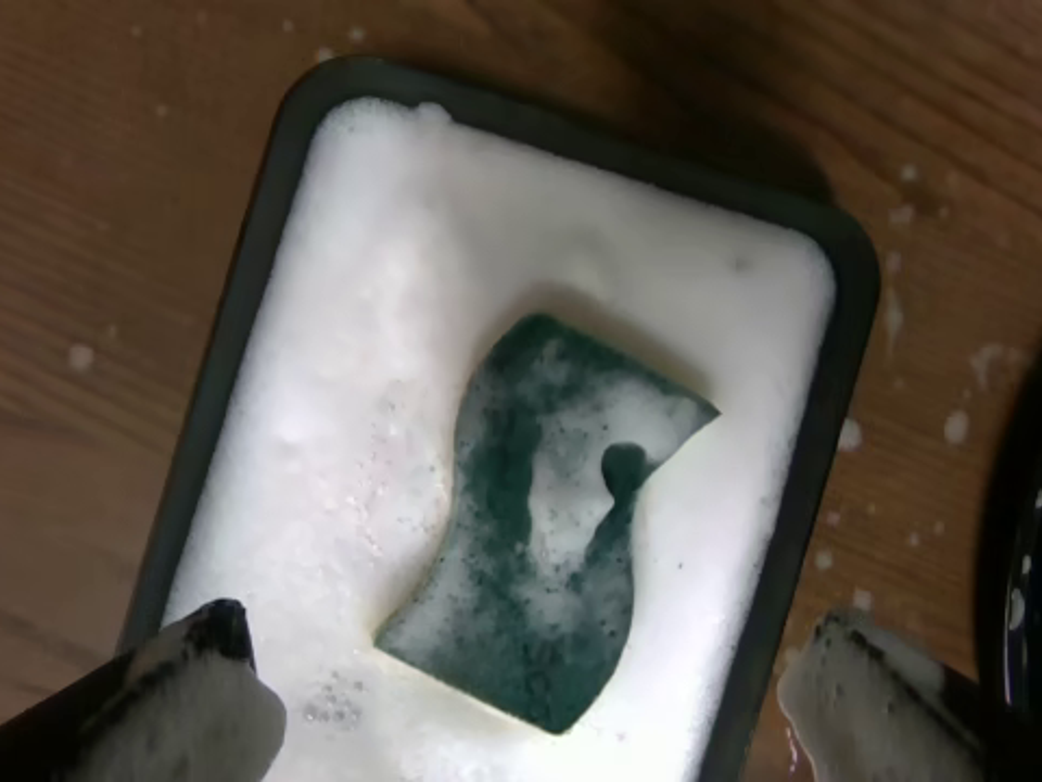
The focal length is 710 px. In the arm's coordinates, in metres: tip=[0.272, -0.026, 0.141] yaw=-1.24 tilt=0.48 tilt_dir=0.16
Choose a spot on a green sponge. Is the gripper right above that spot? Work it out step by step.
Green sponge: at (550, 522)
Going straight down, the gripper lands at: (498, 512)
Offset right in the image ≈ 0.016 m
Offset up in the image ≈ -0.003 m
Image right, in the arm's axes = (cos(yaw), sin(yaw)) = (cos(-1.24), sin(-1.24)) = (0.325, -0.946)
Image up, in the arm's axes = (-sin(yaw), cos(yaw)) = (0.946, 0.325)
Move = offset right × image right + offset up × image up = 0.016 × (0.325, -0.946) + (-0.003) × (0.946, 0.325) = (0.002, -0.016) m
New position = tip + move = (0.272, -0.026) + (0.002, -0.016) = (0.274, -0.042) m
Distance to move = √(0.002² + (-0.016)²) = 0.016 m
Lined up (within 0.02 m)? 0.016 < 0.02, so yes
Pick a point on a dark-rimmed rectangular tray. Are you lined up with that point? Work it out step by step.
Dark-rimmed rectangular tray: at (246, 326)
Going straight down, the gripper lands at: (498, 512)
Offset right in the image ≈ -0.077 m
Offset up in the image ≈ 0.055 m
Image right, in the arm's axes = (cos(yaw), sin(yaw)) = (cos(-1.24), sin(-1.24)) = (0.325, -0.946)
Image up, in the arm's axes = (-sin(yaw), cos(yaw)) = (0.946, 0.325)
Move = offset right × image right + offset up × image up = -0.077 × (0.325, -0.946) + 0.055 × (0.946, 0.325) = (0.027, 0.091) m
New position = tip + move = (0.272, -0.026) + (0.027, 0.091) = (0.299, 0.065) m
Distance to move = √(0.027² + 0.091²) = 0.095 m
Lined up (within 0.02 m)? 0.095 ≥ 0.02, so no
